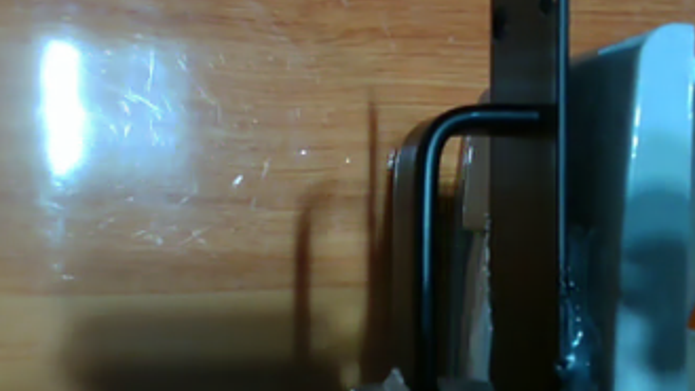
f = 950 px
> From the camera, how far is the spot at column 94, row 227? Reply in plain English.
Somewhere near 350 mm.
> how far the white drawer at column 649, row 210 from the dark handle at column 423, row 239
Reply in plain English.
39 mm
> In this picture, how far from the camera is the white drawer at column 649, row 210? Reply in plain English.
170 mm or so.
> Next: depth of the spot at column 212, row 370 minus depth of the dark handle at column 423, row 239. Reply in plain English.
By about 192 mm.
